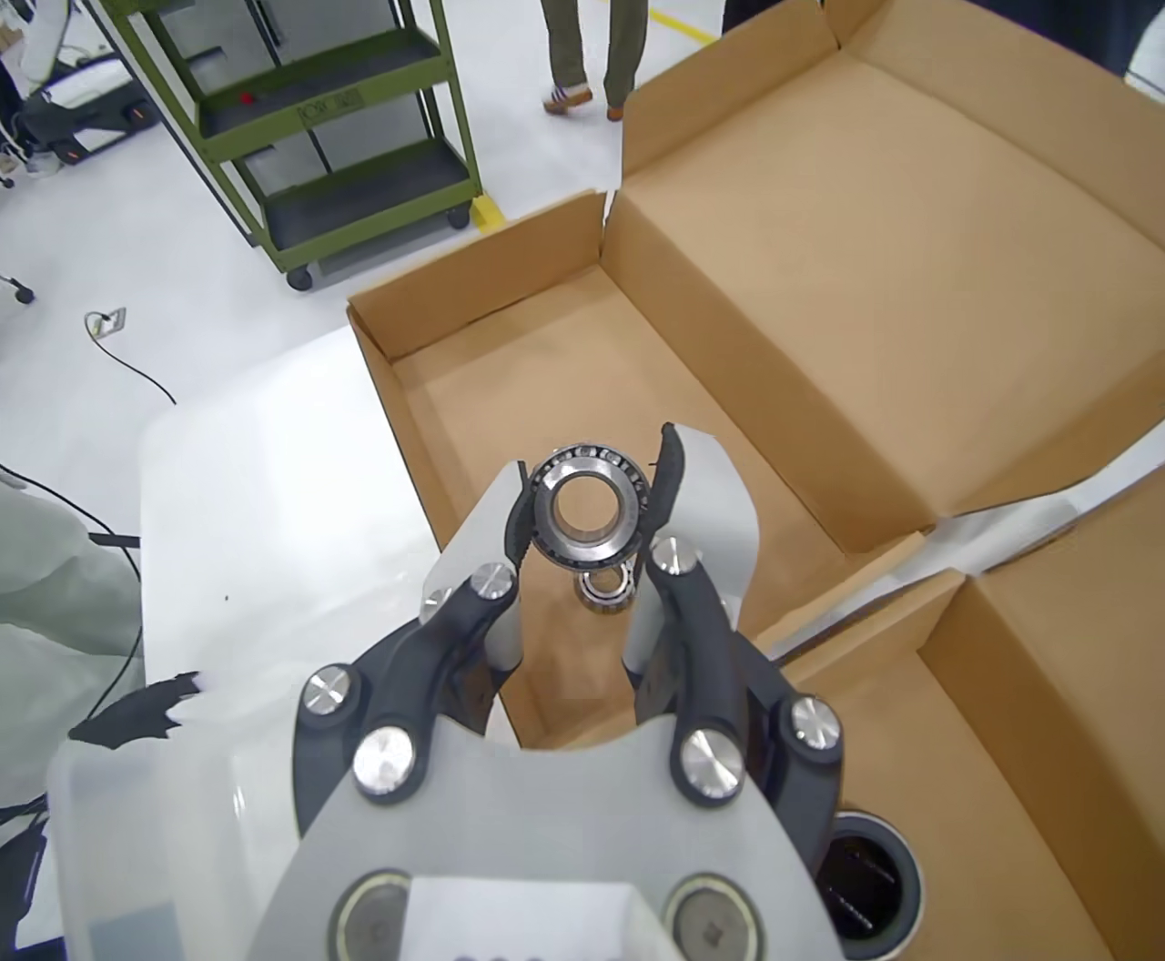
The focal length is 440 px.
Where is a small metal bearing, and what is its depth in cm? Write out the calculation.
Location: (572, 549)
Opposite edges: (588, 444), (594, 570)
Apparent size = sqrt((594 - 588)^2 + (570 - 444)^2) = 126 px
Physical size ≈ 3.4 cm
Distance from the camera = focal length * physical size / apparent size = 440 * 3.4 / 126 = 11.9 cm
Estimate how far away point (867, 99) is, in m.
0.28
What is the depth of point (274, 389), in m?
0.36
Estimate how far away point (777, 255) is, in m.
0.26
